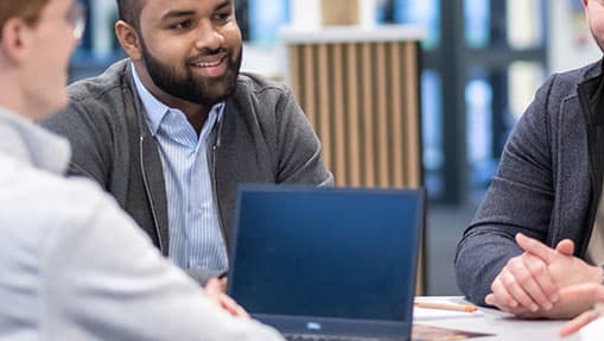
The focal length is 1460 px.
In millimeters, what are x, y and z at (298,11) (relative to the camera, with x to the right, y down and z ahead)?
(-14, -651, 5979)

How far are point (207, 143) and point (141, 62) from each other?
0.21 meters

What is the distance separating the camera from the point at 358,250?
82.0 inches

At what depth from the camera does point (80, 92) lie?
115 inches

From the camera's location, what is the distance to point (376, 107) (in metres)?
5.69

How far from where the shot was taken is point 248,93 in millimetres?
2990

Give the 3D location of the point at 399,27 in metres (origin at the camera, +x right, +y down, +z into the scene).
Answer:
(0.38, -0.56, 5.68)

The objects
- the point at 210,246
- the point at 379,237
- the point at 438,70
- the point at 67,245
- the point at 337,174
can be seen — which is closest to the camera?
the point at 67,245

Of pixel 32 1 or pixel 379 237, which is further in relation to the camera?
pixel 379 237

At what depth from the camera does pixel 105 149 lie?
2.83m

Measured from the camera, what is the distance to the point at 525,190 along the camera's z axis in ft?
9.46

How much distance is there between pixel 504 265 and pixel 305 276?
1.72 ft

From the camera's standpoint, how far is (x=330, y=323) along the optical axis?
2127mm

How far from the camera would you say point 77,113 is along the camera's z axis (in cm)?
286

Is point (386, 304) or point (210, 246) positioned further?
point (210, 246)

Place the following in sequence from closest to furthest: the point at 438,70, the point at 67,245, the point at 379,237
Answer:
1. the point at 67,245
2. the point at 379,237
3. the point at 438,70

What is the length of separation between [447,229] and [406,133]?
4.55m

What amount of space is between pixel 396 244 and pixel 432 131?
9.56 meters

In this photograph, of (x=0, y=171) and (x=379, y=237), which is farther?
(x=379, y=237)

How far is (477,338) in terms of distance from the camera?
2219 millimetres

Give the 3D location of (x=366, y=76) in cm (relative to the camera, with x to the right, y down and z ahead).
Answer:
(25, -36, 567)

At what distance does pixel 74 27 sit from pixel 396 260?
0.57 metres

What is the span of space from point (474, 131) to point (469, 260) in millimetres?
9218
